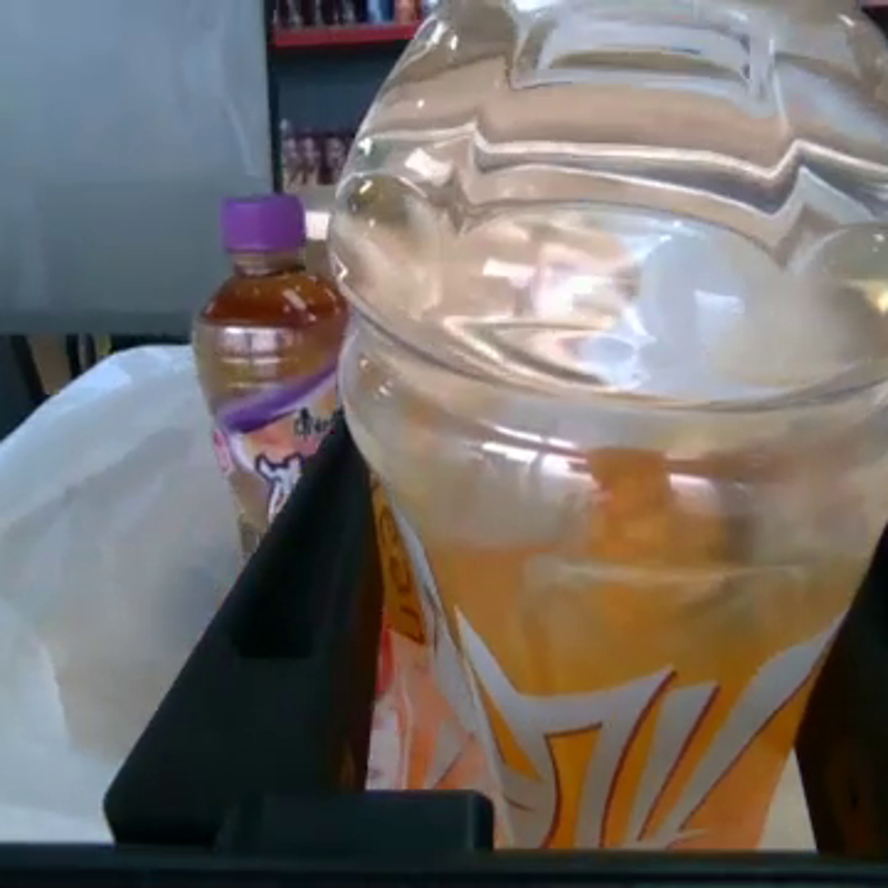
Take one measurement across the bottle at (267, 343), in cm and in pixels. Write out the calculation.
Actual span ≈ 13.8 cm
Edge pixels: (244, 540), (285, 195)
Apparent span = √((285 - 244)² + (540 - 195)²) = 347 px
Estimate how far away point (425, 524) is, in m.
0.09
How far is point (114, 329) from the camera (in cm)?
55.9
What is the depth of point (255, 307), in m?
0.29
